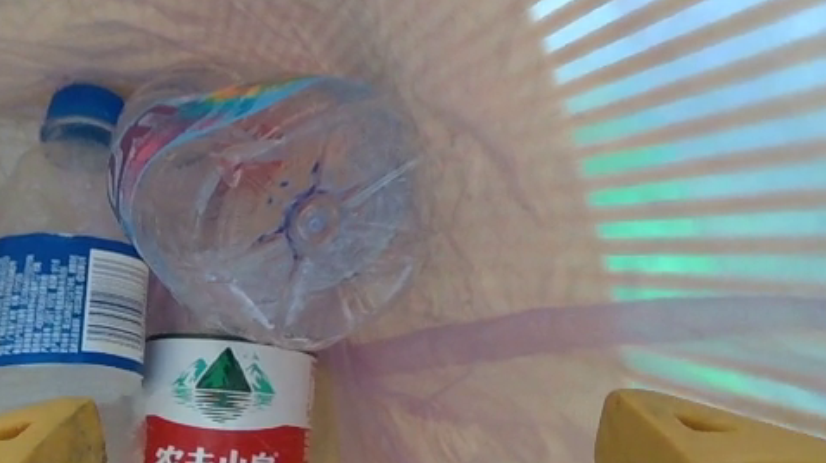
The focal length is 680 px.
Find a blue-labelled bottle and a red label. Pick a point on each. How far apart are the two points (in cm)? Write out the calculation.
Blue-labelled bottle: at (52, 306), depth: about 19.7 cm
Red label: at (215, 451), depth: about 20.6 cm
Offset in the image plane: about 6.5 cm
Depth offset = 20.6 - 19.7 = 0.9 cm
Distance = sqrt(offset in the image plane^2 + depth offset^2) = sqrt(6.5^2 + 0.9^2) = 6.6 cm
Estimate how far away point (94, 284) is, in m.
0.204
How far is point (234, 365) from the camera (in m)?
0.215
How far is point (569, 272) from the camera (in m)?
0.121
